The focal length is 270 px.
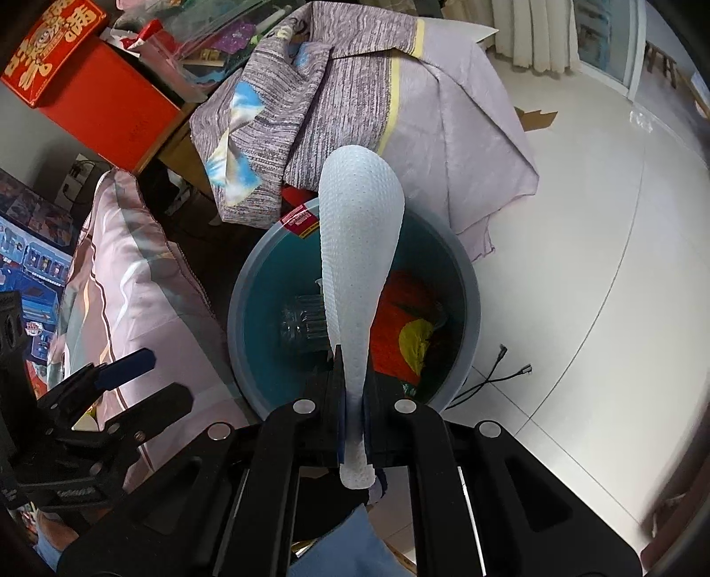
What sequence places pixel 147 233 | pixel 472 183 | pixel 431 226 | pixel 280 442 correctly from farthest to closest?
1. pixel 472 183
2. pixel 147 233
3. pixel 431 226
4. pixel 280 442

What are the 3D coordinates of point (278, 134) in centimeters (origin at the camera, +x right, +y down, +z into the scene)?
(-7.6, -15.9, 24.8)

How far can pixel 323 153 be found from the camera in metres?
0.259

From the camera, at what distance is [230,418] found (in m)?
0.185

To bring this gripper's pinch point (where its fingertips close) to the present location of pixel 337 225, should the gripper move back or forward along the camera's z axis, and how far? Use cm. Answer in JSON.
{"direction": "back", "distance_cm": 2.3}

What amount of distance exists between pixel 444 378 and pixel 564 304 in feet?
1.724

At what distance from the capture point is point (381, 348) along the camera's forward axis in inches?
10.04

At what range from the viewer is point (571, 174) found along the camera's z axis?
55.3 centimetres

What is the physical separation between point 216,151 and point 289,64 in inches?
6.10

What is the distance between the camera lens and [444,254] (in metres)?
0.215

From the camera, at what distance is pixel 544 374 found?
46.3 centimetres

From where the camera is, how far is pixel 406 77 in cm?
24.8

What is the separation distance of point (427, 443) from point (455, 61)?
392 millimetres

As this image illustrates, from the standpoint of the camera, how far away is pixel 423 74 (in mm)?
248

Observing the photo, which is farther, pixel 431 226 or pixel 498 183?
pixel 498 183

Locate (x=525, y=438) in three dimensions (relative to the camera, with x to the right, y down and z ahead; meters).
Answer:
(0.378, 0.330, 0.433)

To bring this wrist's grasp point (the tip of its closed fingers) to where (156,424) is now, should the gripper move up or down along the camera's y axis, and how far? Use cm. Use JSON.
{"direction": "down", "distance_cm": 3.1}

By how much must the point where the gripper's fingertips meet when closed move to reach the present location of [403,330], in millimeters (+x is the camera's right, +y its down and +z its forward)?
(51, 8, 137)

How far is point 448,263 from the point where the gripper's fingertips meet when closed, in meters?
0.127

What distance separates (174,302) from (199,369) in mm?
85

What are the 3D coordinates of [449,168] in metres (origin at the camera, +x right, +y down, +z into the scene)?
(0.144, -0.172, 0.354)

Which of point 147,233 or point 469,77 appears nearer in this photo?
point 469,77

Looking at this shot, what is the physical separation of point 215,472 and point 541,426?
25.17 inches

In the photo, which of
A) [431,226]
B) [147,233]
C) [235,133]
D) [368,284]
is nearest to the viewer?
[368,284]

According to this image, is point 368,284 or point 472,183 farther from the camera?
point 472,183

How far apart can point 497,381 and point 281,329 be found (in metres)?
0.471

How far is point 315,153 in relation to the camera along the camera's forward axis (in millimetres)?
259
